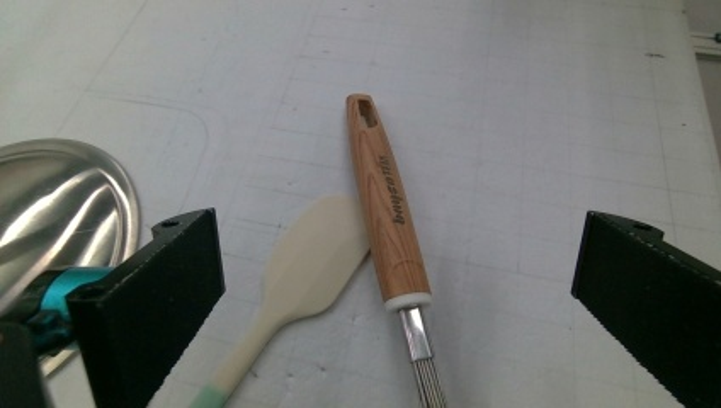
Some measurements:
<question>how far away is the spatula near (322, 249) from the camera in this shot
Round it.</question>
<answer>18 cm</answer>
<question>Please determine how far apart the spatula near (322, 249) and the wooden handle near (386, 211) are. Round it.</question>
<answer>4 cm</answer>
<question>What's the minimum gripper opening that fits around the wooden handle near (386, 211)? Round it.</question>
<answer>2 cm</answer>
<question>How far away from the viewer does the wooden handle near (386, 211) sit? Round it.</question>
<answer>17 cm</answer>
